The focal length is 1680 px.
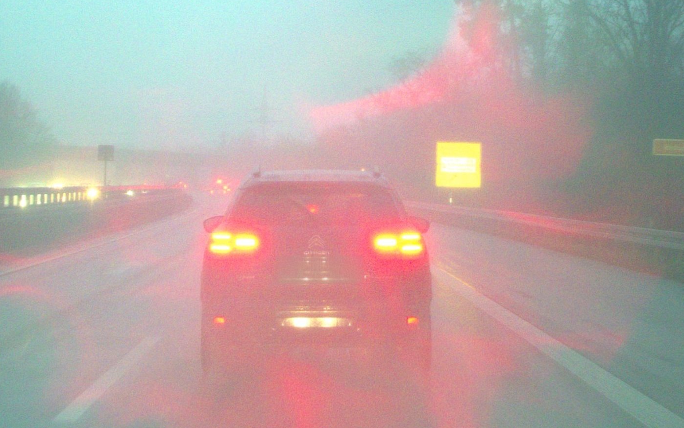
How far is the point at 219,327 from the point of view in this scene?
1190 centimetres

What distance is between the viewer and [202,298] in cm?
1189

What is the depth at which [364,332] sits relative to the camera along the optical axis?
38.6ft

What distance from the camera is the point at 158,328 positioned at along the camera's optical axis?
11882 mm

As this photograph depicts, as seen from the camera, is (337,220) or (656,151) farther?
(656,151)

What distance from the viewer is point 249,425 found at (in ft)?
38.6

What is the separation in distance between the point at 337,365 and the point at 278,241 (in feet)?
3.17

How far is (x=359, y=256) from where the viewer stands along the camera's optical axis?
466 inches

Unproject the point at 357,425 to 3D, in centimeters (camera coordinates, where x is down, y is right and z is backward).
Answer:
(147, 11, -1175)

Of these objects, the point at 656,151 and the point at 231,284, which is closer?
the point at 231,284

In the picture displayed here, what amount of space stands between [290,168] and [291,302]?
93cm

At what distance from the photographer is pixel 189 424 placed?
1186 centimetres

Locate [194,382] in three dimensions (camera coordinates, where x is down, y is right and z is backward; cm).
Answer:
(117, -103, -1175)

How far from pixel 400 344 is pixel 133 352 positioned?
1.89 m

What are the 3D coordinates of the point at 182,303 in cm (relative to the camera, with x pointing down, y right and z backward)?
(63, -113, -1186)

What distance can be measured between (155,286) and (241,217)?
78 cm

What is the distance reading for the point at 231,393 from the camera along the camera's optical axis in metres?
11.8

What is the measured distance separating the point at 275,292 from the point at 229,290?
0.35 m

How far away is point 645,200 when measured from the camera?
114 feet

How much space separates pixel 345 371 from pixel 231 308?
925mm
